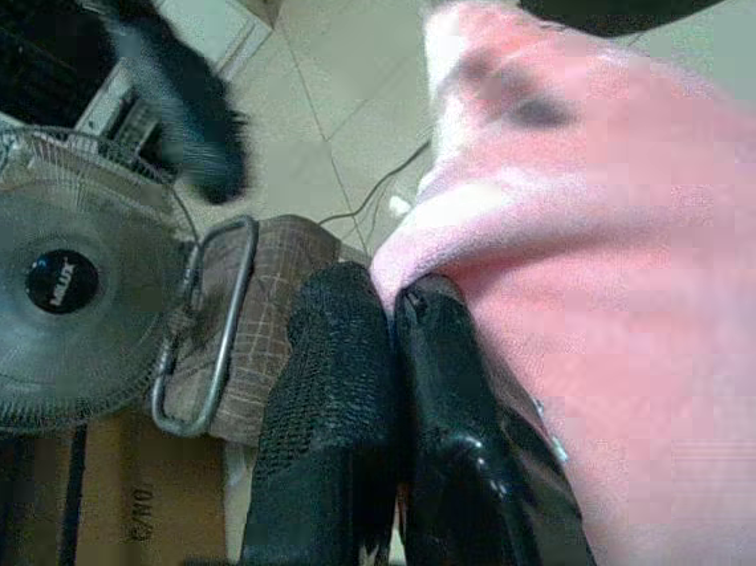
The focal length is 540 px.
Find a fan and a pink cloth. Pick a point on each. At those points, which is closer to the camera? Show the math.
Fan: at (49, 241), depth ~ 78.6 cm
Pink cloth: at (586, 207), depth ~ 9.7 cm
Depths: 9.7 < 78.6
Answer: pink cloth
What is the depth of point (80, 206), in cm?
83.0
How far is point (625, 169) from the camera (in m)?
0.109
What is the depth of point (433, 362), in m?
0.066
